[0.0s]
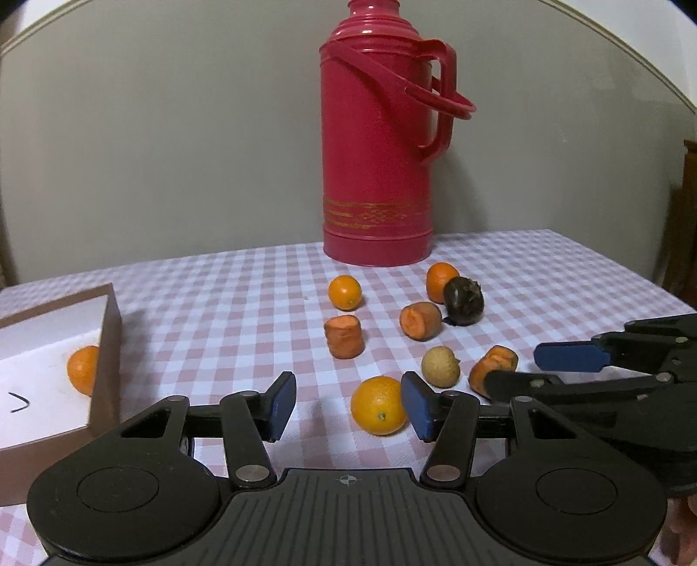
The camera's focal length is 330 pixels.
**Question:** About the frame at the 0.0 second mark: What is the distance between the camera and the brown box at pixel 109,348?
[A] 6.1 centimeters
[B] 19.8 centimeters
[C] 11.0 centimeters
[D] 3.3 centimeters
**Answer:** B

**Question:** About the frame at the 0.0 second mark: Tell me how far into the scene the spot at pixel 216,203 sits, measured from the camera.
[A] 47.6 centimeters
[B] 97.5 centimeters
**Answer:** A

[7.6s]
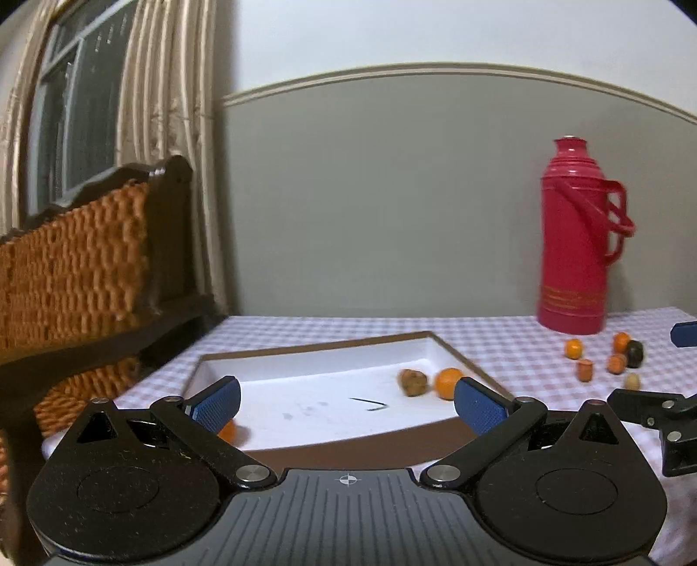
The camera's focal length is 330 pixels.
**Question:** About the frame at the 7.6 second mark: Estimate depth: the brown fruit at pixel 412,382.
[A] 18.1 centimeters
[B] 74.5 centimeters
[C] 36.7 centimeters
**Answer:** C

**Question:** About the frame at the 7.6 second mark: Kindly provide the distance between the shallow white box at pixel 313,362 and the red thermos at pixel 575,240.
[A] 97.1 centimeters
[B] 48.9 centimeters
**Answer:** B

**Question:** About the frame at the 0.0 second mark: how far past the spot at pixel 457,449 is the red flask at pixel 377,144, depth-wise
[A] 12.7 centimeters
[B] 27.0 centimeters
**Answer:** B

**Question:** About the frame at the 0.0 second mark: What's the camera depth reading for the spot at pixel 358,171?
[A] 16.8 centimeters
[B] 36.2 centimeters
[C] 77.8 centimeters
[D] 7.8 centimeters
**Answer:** B

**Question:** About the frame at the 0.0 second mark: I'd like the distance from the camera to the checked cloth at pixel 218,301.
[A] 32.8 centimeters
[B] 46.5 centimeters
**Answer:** A

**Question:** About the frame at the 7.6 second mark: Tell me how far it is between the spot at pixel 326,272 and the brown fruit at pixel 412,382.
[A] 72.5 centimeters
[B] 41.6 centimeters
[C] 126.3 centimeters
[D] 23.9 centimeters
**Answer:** B

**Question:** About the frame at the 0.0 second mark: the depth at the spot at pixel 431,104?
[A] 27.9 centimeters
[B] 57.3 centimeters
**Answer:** A

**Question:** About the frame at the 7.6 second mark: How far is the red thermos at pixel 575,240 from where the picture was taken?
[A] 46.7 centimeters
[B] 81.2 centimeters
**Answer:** A

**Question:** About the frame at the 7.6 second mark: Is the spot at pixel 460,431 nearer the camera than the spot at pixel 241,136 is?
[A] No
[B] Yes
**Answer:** B

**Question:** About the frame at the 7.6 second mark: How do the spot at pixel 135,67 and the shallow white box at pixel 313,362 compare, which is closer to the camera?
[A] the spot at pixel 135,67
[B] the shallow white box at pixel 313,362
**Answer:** B

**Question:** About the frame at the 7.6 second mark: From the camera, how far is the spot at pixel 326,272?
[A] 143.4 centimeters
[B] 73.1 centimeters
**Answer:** B

